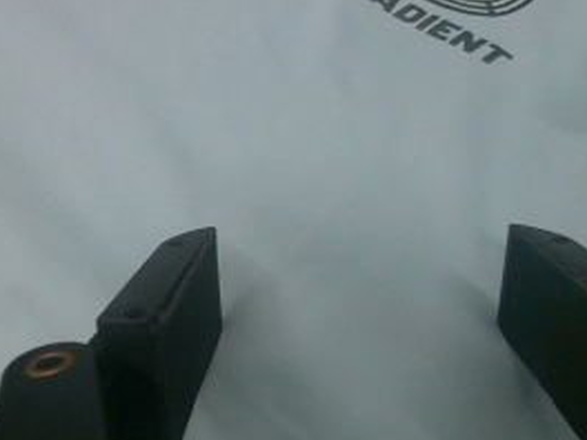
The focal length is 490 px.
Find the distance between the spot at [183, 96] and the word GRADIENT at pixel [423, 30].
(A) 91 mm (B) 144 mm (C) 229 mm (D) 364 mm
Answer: A
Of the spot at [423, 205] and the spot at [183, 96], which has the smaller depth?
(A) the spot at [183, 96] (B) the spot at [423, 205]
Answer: B
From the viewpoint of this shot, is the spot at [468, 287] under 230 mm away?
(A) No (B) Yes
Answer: B
